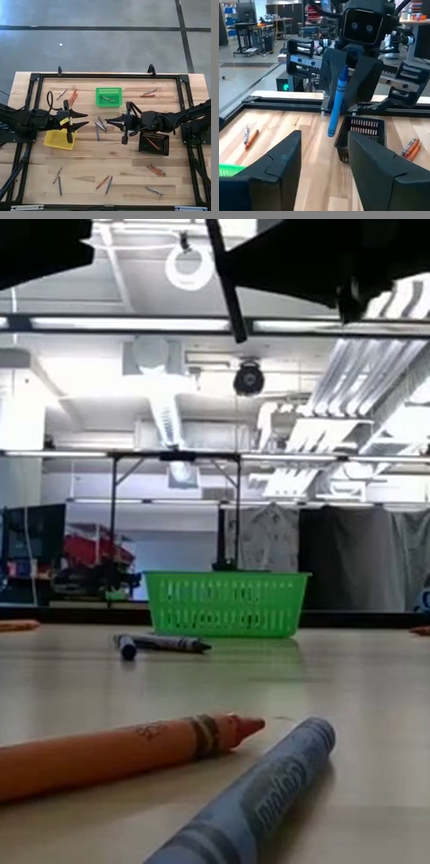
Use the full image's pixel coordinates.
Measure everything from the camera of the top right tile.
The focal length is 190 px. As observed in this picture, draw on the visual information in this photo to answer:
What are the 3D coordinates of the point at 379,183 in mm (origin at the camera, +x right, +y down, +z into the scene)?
(20, 28, 70)

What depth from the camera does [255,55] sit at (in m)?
5.674

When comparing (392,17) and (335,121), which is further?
(392,17)

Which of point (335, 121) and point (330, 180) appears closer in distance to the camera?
point (335, 121)

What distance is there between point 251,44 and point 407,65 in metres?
6.299

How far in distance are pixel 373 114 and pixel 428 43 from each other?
12.601 ft

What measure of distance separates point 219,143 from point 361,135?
1.763ft

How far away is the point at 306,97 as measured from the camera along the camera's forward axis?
2.590 feet

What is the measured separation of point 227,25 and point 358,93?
20.488 ft

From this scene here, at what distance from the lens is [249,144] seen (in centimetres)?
51.3

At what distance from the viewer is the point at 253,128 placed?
598 millimetres

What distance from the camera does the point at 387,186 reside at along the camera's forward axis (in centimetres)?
6.5

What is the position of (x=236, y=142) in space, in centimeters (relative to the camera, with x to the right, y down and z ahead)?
(-25.4, 10.6, 52.9)

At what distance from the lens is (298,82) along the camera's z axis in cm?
220.8

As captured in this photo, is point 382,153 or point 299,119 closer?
point 382,153

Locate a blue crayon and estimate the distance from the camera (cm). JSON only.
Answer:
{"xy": [337, 100], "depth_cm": 18.6}

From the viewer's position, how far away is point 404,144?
52.4 cm

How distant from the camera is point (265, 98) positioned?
0.772 meters
